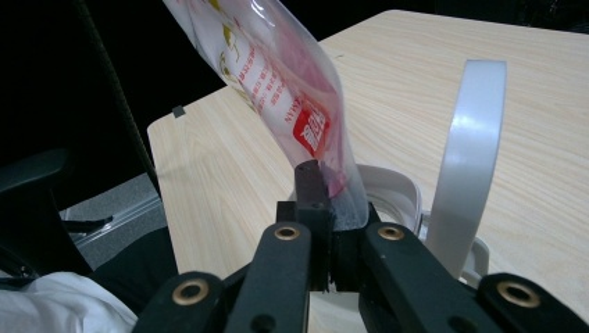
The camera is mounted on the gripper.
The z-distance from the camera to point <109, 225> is 1.312 m.
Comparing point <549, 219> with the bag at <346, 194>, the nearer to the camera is the bag at <346, 194>.
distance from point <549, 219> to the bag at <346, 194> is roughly 0.238 m
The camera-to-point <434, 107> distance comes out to 0.377 m.
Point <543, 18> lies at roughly 1.429 m from the camera.
